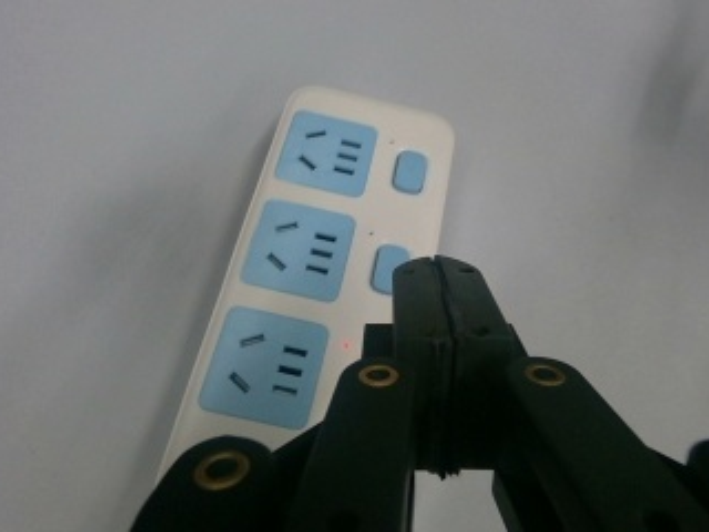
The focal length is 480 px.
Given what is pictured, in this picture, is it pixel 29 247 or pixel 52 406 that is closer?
pixel 52 406

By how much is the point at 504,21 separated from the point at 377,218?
0.163 meters

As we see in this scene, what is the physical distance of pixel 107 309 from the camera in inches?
7.44

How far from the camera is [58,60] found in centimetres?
23.1

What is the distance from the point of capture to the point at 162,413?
17.6cm

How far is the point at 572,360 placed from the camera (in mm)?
191

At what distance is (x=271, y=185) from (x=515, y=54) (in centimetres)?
16.1

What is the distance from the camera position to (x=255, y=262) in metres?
0.168

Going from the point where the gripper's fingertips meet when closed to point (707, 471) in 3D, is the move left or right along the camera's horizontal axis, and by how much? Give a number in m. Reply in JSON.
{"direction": "right", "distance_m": 0.024}

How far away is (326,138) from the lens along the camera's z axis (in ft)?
0.617

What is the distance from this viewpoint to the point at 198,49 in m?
0.238

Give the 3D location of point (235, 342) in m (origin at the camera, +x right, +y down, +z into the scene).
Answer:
(-0.038, 0.025, 0.157)

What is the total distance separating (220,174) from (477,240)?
116 millimetres

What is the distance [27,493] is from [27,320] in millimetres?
60

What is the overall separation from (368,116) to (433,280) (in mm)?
112

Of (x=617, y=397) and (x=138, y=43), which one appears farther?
(x=138, y=43)

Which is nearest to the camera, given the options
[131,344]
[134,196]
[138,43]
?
[131,344]

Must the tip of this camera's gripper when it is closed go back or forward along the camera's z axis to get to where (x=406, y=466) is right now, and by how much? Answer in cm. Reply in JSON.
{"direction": "back", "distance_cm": 5.7}

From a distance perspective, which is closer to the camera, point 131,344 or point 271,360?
point 271,360

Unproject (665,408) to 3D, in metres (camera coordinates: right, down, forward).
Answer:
(0.127, 0.058, 0.186)

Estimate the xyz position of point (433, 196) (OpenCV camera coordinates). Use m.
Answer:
(0.030, -0.027, 0.182)

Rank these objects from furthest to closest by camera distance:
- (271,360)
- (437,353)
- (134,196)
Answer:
1. (134,196)
2. (271,360)
3. (437,353)

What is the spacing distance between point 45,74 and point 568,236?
25.1cm

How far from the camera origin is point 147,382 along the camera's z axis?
0.590 ft

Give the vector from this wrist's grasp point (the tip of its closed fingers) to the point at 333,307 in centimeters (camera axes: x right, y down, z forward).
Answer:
(-2.5, 0.7, 5.2)

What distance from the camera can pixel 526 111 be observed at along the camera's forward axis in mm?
237

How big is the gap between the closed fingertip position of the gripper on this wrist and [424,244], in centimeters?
6.5
